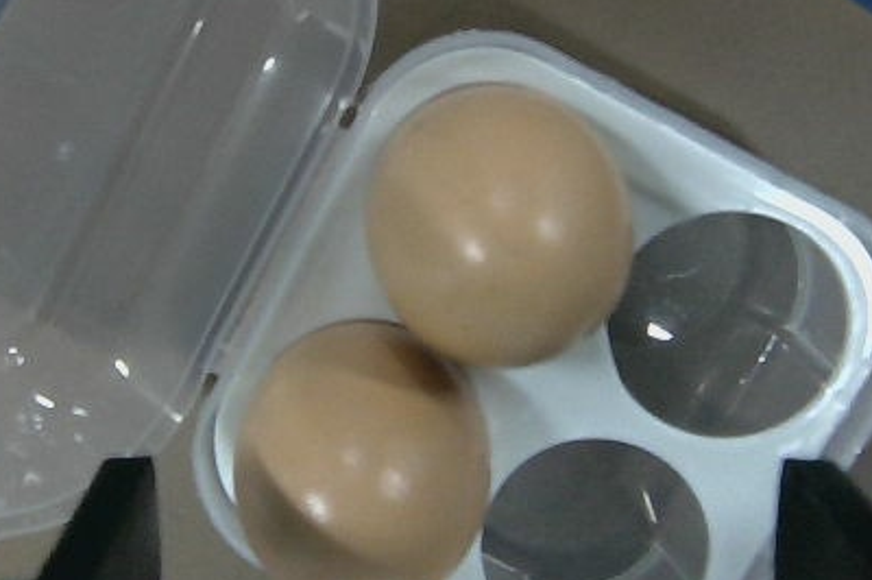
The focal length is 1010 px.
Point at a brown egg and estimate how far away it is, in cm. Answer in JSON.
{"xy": [365, 441], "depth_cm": 15.5}
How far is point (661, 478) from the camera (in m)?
0.192
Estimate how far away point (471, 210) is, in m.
0.149
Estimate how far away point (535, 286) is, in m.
0.148
